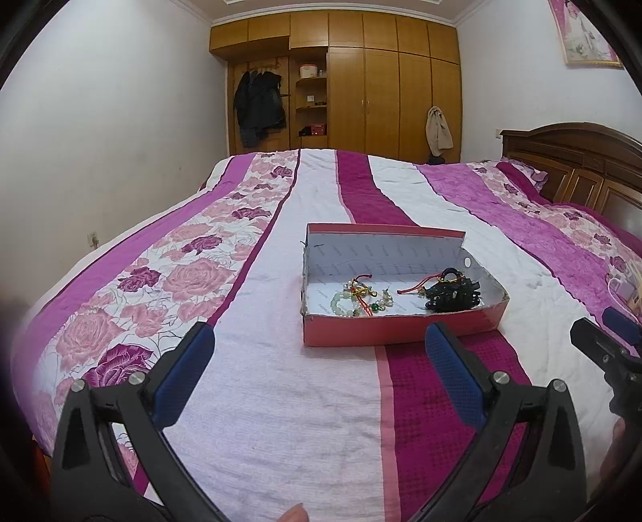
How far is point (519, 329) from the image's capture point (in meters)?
0.25

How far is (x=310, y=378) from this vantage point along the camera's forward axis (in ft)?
0.73

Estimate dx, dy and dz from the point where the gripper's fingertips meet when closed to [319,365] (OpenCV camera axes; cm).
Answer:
(0.3, 7.8, 10.5)

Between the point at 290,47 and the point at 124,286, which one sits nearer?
the point at 124,286

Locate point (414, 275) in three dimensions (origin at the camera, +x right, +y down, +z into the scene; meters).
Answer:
(0.167, 0.034, 0.398)

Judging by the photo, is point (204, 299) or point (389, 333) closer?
point (389, 333)

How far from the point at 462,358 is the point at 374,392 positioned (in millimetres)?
160

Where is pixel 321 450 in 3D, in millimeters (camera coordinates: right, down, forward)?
(4, 159, 155)

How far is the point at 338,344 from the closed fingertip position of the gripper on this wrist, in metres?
0.14

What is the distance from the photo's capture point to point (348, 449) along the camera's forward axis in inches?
6.13

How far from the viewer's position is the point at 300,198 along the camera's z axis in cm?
82.7

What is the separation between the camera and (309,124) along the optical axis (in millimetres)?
2830

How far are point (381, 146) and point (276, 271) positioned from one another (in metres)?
2.54

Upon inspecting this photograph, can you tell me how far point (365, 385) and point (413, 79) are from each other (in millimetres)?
2987

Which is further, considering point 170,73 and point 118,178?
point 170,73

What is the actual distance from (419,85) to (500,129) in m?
1.07

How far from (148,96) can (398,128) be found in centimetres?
250.9

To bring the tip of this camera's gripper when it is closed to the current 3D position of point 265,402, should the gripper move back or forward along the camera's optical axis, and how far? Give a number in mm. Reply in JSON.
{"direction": "forward", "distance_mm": 63}

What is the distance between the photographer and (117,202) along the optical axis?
1.29 metres

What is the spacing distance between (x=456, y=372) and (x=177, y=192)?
98.89 inches

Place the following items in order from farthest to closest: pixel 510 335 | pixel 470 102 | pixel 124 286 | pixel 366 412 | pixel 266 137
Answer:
pixel 266 137 > pixel 470 102 > pixel 124 286 > pixel 510 335 > pixel 366 412

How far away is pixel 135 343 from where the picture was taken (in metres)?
0.23

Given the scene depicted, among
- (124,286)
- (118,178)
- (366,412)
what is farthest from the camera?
(118,178)

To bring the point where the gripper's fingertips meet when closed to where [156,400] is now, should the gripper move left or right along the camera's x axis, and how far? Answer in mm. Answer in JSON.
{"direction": "left", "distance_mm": 49}

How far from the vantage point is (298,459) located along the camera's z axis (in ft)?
0.48

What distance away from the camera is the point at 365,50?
1.97 metres

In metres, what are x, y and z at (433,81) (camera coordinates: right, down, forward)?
(1.336, -1.988, 2.051)
